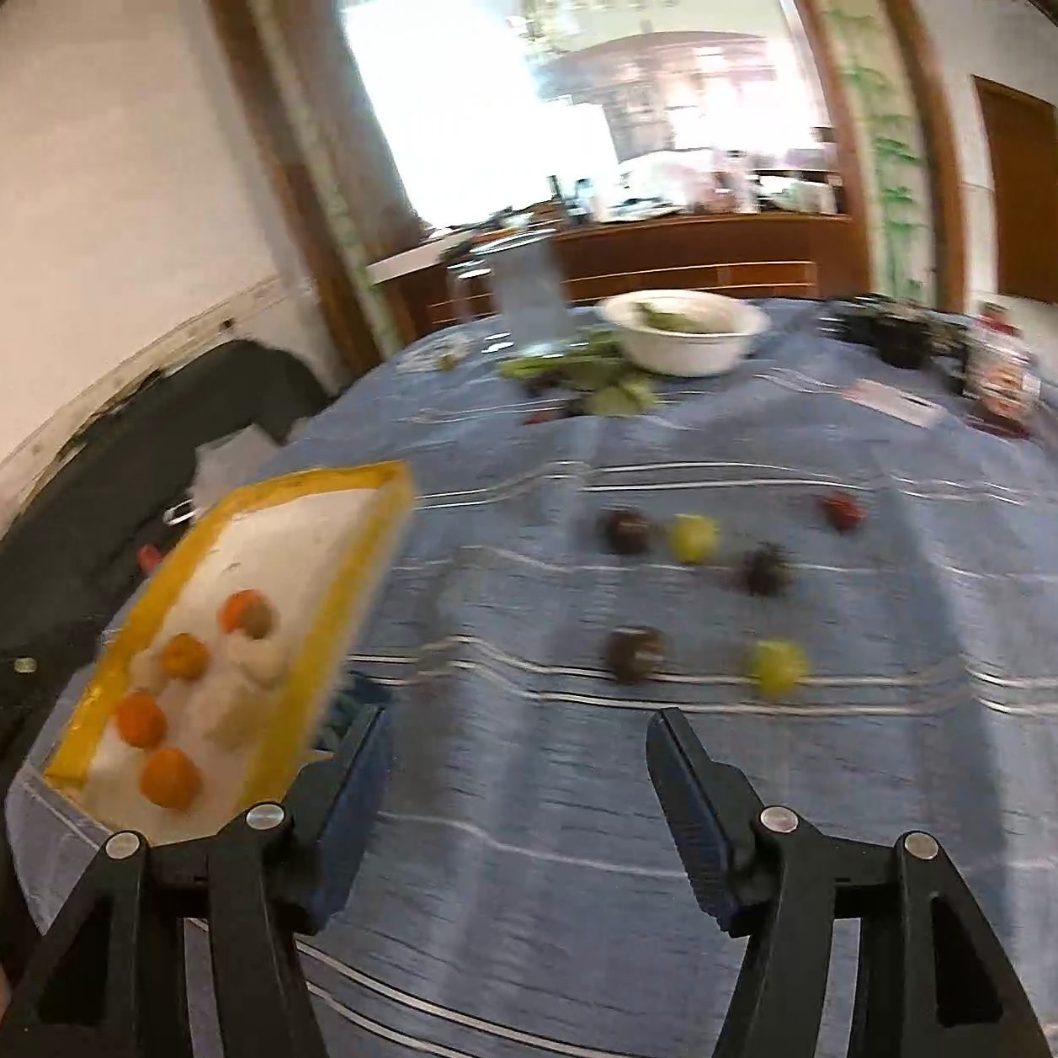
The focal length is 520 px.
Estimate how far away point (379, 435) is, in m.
0.495
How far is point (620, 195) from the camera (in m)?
0.960
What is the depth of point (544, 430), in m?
0.375
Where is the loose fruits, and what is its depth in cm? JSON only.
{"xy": [636, 655], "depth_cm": 21.0}
